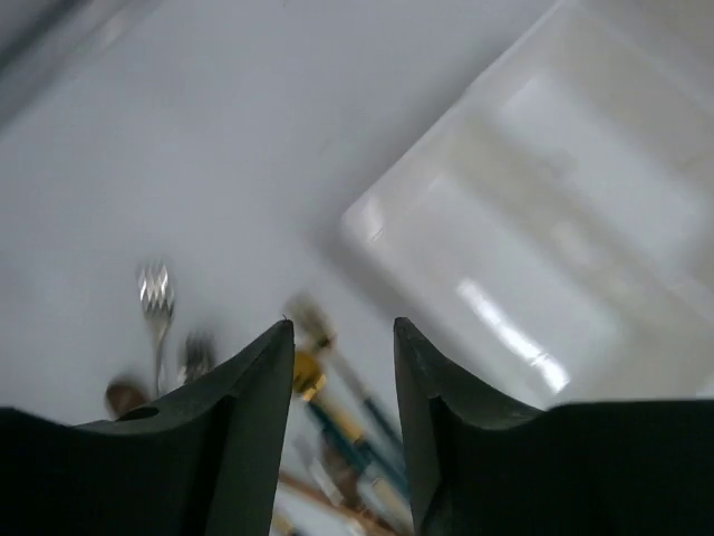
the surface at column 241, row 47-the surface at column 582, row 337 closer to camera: the surface at column 582, row 337
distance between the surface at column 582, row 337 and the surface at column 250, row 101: 40.8 cm
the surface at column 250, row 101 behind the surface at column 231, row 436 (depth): 39.1 cm
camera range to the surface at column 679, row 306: 42.1 cm
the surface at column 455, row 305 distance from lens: 41.3 cm
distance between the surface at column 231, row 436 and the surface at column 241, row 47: 50.2 cm
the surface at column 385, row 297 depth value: 41.8 cm
